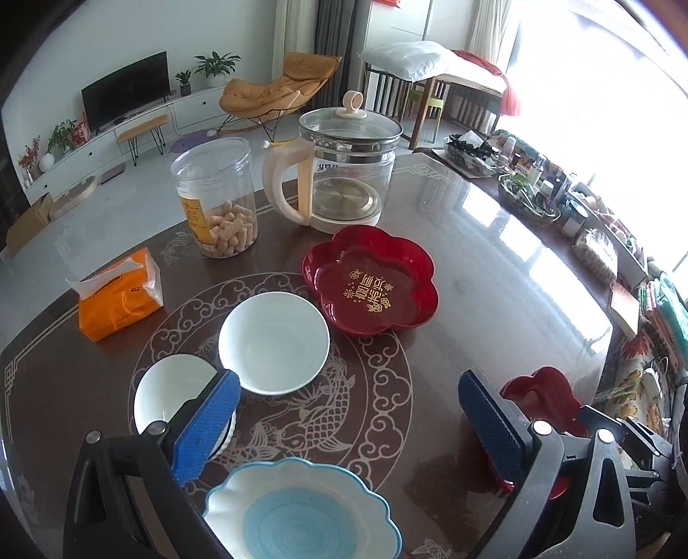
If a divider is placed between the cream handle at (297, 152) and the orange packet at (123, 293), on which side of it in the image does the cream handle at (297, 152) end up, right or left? right
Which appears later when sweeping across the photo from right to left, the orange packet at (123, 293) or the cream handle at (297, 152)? the orange packet
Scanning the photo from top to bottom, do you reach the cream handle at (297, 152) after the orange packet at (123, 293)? no
